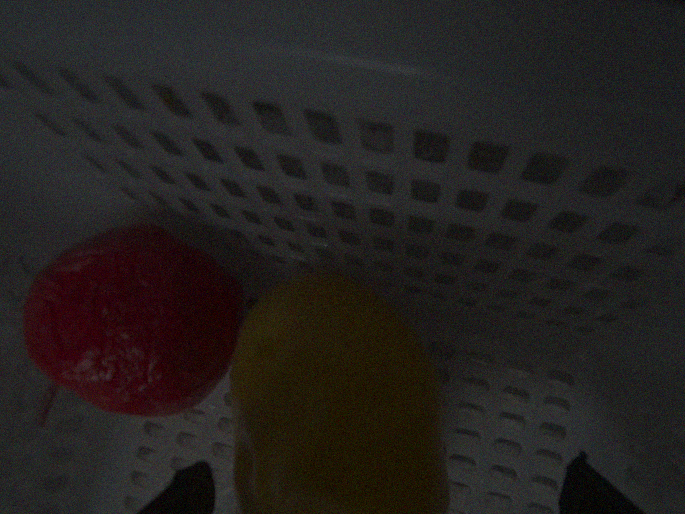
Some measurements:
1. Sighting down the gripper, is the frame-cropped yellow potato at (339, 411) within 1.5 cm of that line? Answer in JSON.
{"estimate": false}
